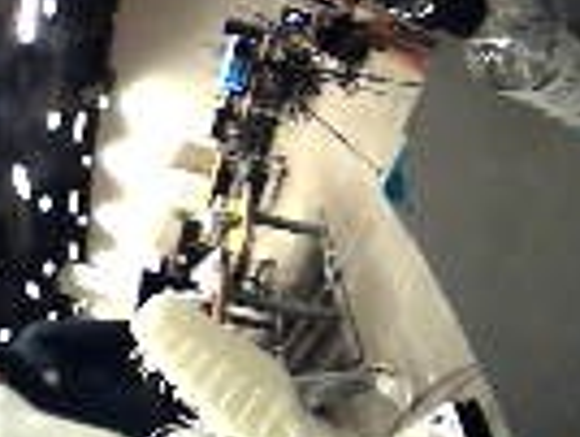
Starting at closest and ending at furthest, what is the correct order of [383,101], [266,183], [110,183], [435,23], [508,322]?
1. [435,23]
2. [508,322]
3. [383,101]
4. [266,183]
5. [110,183]

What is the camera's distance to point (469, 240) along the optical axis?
0.35 meters

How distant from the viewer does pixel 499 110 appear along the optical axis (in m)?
0.32

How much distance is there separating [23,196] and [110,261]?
352.4 centimetres

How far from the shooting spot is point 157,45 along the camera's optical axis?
5.07 meters

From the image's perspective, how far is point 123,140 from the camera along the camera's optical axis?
19.613ft

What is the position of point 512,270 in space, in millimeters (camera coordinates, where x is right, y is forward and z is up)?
(210, 289, -62)

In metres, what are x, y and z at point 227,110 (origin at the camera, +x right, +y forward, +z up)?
(-1.162, 5.773, 1.974)

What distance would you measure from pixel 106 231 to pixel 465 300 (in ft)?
26.07

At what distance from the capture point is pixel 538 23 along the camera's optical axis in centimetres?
13.3

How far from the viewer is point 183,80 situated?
5382mm

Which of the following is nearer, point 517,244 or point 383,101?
point 517,244

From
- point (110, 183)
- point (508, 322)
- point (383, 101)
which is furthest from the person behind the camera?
point (110, 183)

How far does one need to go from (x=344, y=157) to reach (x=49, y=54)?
14.856 feet

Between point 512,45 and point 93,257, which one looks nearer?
point 512,45

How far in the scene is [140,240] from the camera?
7036 millimetres

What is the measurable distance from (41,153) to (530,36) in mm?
6022

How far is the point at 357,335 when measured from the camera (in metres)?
1.96

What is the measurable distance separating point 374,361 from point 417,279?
54.3 cm

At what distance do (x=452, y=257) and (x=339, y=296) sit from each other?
188.1cm

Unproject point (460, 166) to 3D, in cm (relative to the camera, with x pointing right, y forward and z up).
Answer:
(21.1, 38.2, 5.3)

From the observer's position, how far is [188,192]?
6.39 metres
